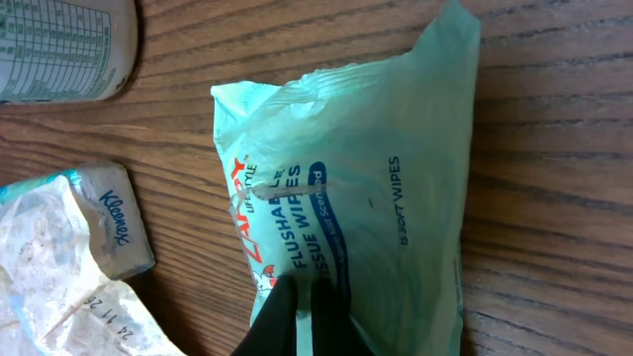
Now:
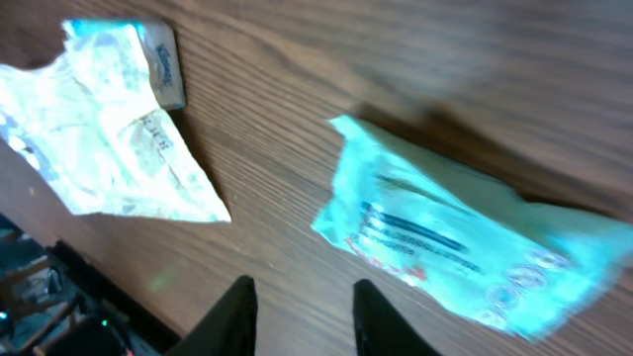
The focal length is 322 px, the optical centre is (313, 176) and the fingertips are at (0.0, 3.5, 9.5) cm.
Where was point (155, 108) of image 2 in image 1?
[103, 281]
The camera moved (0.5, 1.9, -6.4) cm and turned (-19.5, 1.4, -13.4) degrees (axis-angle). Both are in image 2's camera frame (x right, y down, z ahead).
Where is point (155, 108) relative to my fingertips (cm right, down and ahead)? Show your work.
In image 1: (103, 281)
Lens distortion: small
Corrected for the turn = (103, 281) rotated by (19.5, -1.4, 13.4) degrees = (91, 118)
Parallax in x = 91 - 155 = -64 px
Pixels from centre = 91 - 313 = -222 px
Depth = (focal length * move right - pixels from centre * move ahead) / parallax = (322 * 0.5 - (-222) * (-6.4)) / (-64) = (161 - 1420.8) / (-64) = -1259.8 / (-64) = 19.7 cm
Right of the camera = (x - centre x) * depth / focal length = (155 - 313) * 19.7 / 322 = -9.7 cm
Down from the camera = (y - centre y) * depth / focal length = (108 - 176) * 19.7 / 322 = -4.2 cm
Offset = (right, down, depth) - fingertips = (-9.7, -4.2, 19.7) - (0.0, 3.5, 9.5) = (-9.7, -7.7, 10.2) cm
If I closed now, would that point be between the fingertips? no
